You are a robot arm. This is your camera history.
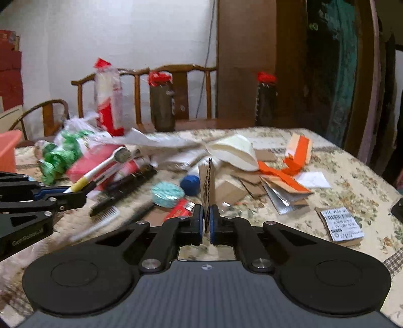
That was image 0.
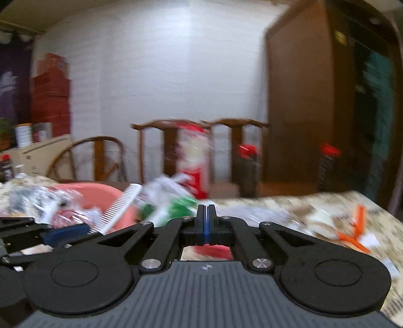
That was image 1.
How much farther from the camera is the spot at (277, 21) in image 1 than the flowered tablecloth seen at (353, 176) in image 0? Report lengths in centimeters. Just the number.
77.4

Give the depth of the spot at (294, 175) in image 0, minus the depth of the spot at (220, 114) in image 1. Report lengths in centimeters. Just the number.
-119.9

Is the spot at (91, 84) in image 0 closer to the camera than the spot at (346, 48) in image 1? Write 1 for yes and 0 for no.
0

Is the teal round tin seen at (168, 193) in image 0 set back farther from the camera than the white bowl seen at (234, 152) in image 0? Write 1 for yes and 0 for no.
0

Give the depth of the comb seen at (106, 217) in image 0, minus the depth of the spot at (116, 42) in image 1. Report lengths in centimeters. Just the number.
-104.2

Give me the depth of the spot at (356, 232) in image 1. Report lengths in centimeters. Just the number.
35.4

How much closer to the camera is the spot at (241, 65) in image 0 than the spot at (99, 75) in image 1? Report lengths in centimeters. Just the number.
34.3

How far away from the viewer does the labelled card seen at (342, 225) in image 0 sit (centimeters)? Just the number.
19.9

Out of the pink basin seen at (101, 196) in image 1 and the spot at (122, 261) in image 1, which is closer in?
spot at (122, 261) in image 1

